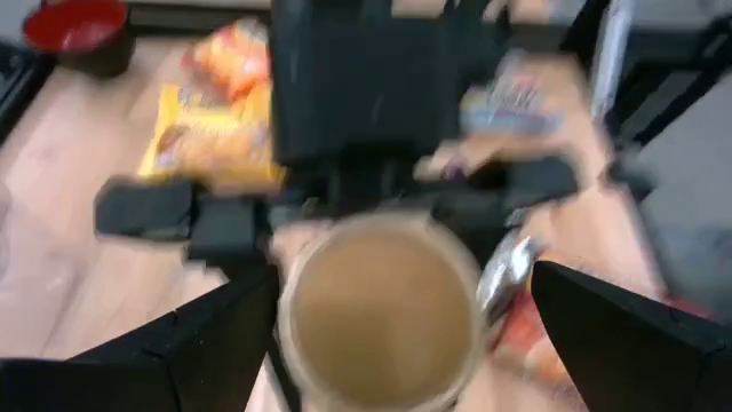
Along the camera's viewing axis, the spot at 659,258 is 38.5 centimetres out.
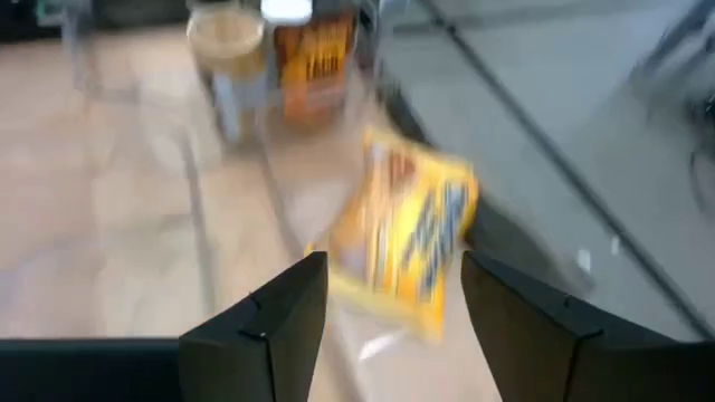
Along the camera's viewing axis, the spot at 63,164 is 32.1 centimetres out.
